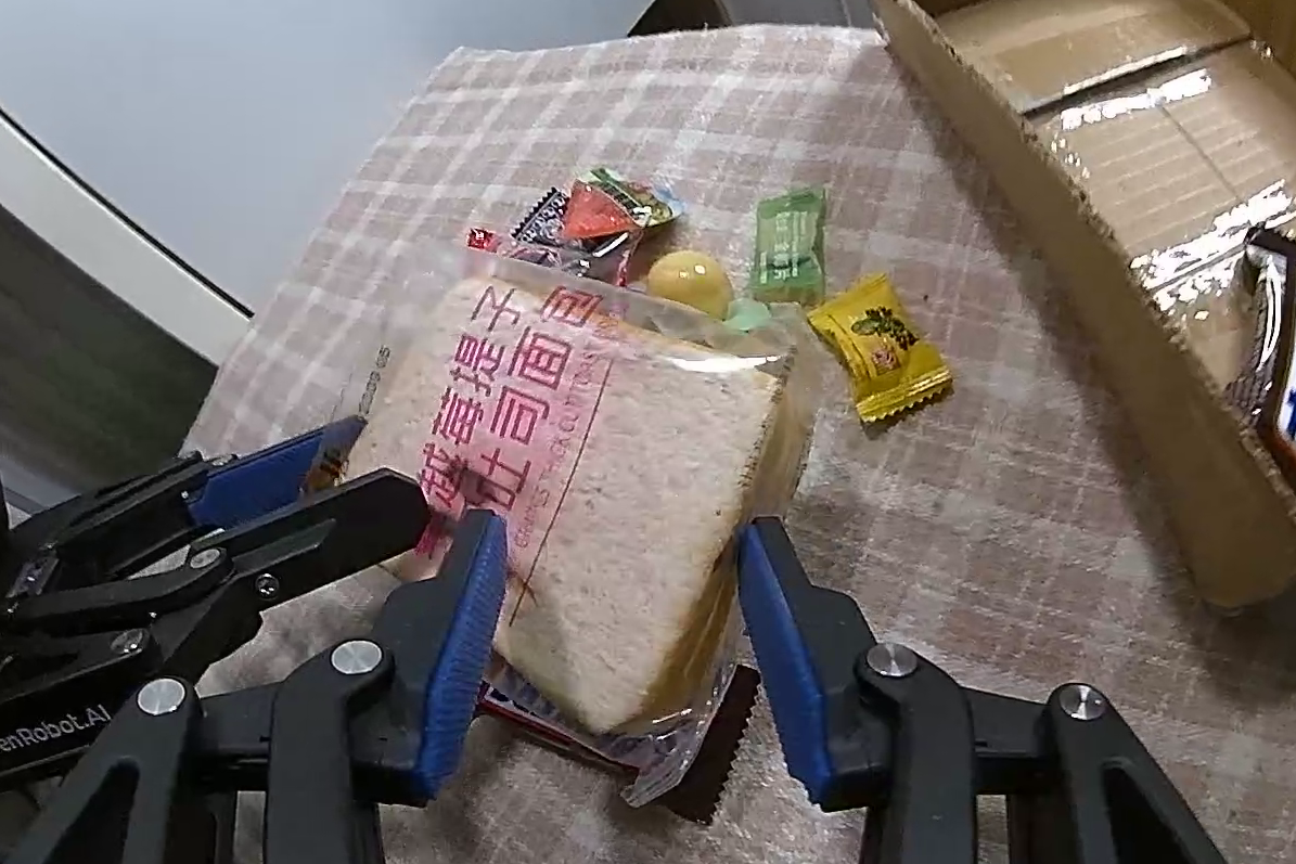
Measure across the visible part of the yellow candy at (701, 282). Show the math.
Physical size ~ 2.6 cm
Edges: (653, 264), (732, 294)
Size in the image = sqrt((732 - 653)**2 + (294 - 264)**2) = 85 px
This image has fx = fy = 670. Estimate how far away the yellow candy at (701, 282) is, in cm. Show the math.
Distance from the camera = focal length * physical size / size in the image = 670 * 2.6 / 85 = 20.5 cm
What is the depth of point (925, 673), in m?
0.07
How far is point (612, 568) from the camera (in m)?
0.12
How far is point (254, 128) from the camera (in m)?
0.37
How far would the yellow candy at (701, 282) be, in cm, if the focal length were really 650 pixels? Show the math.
Distance from the camera = focal length * physical size / size in the image = 650 * 2.6 / 85 = 19.9 cm
